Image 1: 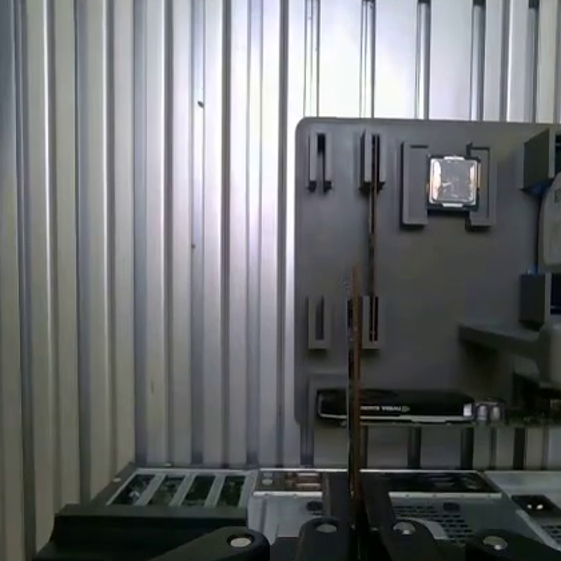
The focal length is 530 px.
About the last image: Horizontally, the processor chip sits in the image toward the right.
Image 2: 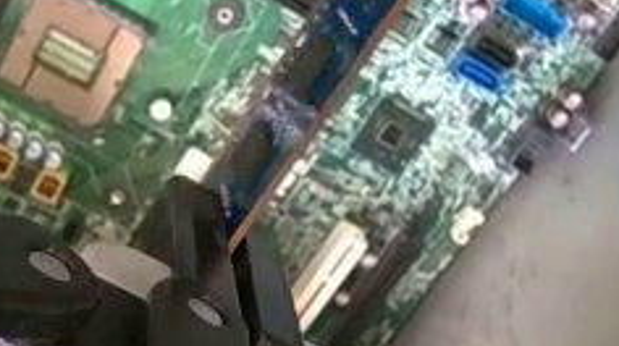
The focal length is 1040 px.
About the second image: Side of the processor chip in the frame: left.
